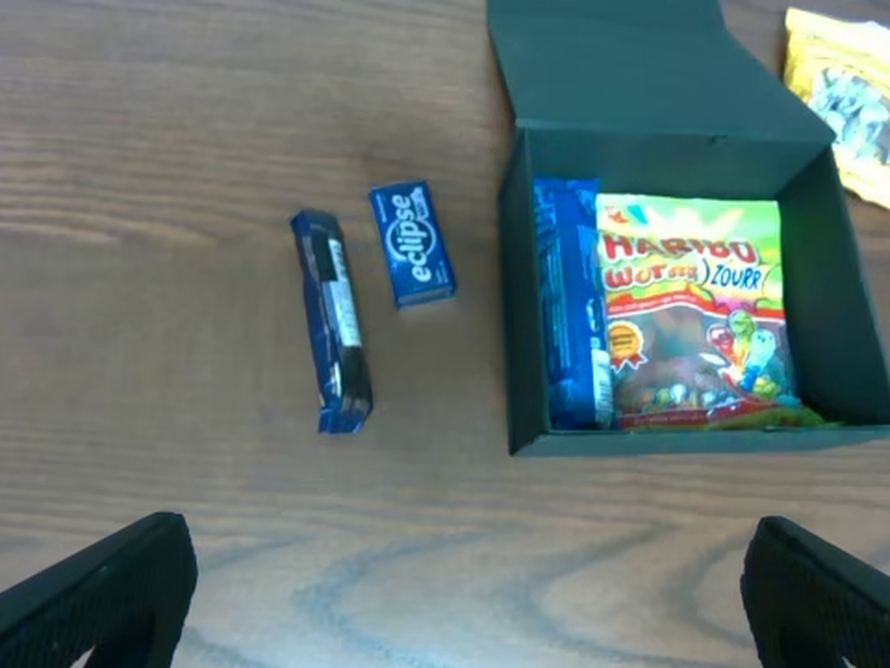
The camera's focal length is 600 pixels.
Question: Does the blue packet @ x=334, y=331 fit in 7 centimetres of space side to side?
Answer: Yes.

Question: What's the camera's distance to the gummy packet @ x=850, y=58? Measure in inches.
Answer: 18.4 inches or so.

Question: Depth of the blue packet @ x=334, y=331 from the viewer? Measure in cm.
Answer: Depth: 34.9 centimetres.

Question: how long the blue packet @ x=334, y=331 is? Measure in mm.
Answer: close to 138 millimetres

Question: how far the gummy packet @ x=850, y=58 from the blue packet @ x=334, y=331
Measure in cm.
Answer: Somewhere around 45.0 centimetres.

